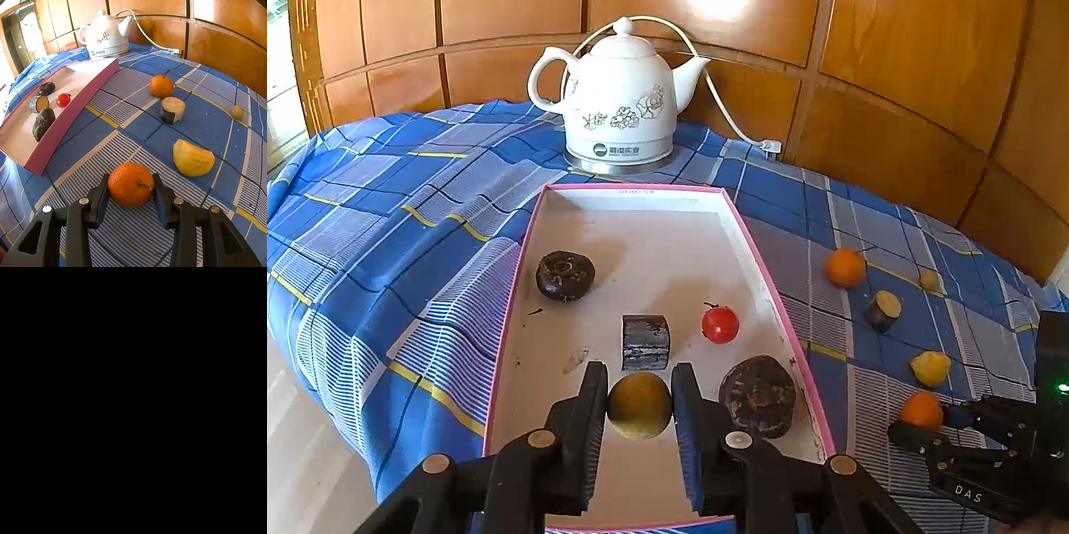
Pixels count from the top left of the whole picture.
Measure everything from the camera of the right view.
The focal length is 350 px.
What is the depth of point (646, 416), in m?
0.10
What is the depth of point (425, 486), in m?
0.05
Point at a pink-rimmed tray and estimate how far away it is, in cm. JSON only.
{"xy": [697, 254], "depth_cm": 31.4}
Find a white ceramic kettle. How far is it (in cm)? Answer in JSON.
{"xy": [620, 99], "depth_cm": 36.5}
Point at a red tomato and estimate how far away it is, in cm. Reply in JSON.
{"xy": [720, 324], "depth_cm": 23.1}
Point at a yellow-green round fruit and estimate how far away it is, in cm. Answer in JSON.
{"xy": [639, 406], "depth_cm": 10.2}
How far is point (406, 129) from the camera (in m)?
0.56
